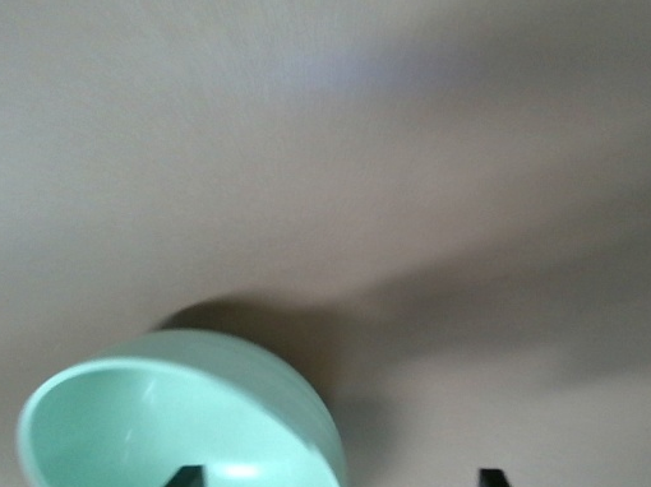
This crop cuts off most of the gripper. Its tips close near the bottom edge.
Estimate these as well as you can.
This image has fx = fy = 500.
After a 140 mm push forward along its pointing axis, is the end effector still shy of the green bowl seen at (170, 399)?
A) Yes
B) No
B) No
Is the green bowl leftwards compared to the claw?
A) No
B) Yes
B) Yes
